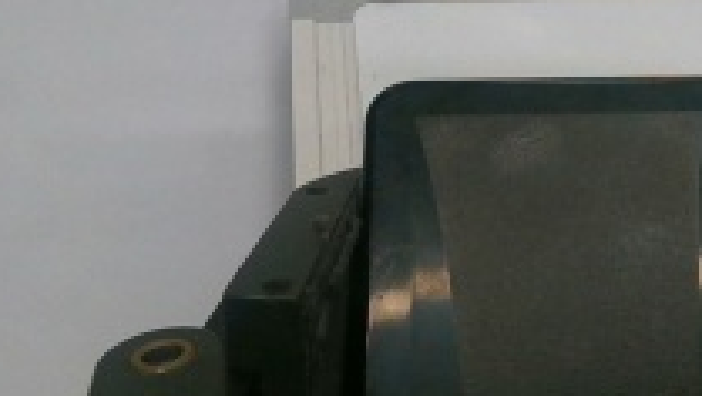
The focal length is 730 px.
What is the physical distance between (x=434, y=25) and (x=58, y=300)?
0.12m

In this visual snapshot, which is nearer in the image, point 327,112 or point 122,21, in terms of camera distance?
point 327,112

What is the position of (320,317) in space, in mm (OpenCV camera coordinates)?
(-3, 12, 76)

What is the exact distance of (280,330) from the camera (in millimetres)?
71

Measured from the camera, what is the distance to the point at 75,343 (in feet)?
0.56

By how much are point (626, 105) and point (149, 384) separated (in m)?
0.07

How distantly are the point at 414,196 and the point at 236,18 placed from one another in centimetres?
14.5

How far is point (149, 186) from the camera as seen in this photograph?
0.19m

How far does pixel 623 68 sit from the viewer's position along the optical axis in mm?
197

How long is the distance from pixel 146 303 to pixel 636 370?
0.12 meters

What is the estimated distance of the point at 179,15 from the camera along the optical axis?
220 millimetres

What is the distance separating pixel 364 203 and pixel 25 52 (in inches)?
6.11

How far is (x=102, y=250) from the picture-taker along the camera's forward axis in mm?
182

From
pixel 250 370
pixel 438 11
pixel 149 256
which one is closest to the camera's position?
pixel 250 370

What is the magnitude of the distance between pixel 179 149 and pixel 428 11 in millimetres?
76

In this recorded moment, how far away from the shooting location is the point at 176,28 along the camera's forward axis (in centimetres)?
21.8

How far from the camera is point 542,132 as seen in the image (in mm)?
92

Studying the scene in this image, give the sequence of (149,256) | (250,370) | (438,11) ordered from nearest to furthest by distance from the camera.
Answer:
(250,370) < (149,256) < (438,11)

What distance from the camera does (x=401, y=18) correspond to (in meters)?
0.20

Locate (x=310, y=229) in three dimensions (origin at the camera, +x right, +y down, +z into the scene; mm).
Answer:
(-4, 4, 86)

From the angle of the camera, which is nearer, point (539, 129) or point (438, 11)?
point (539, 129)

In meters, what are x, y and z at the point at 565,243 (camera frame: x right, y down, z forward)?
(0.025, 0.005, 0.083)

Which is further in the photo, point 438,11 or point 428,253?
point 438,11
